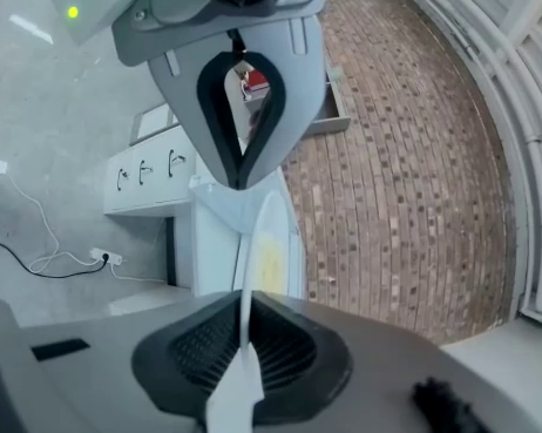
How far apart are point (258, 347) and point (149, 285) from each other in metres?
1.241

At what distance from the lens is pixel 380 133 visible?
2.912 feet

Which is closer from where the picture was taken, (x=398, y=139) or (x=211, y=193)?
(x=211, y=193)

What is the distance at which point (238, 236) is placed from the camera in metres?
0.713

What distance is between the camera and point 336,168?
0.948 m

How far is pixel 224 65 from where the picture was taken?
0.220 ft

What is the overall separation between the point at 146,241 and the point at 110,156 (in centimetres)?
57.3

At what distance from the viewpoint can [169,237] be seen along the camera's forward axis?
1147 mm

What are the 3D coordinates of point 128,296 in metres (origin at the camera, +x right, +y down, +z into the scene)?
(-0.829, 0.498, 0.818)

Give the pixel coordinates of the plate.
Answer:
(258,242)

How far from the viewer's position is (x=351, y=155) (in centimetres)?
92.9

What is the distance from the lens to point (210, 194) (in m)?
0.436

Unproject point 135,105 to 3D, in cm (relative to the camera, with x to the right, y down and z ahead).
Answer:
(-90.7, -75.5, 85.9)

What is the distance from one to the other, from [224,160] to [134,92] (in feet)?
4.617

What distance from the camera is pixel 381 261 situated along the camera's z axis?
87.2 cm

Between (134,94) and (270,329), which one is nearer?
(270,329)

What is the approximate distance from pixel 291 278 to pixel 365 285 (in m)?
0.548

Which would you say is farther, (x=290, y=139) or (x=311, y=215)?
(x=311, y=215)
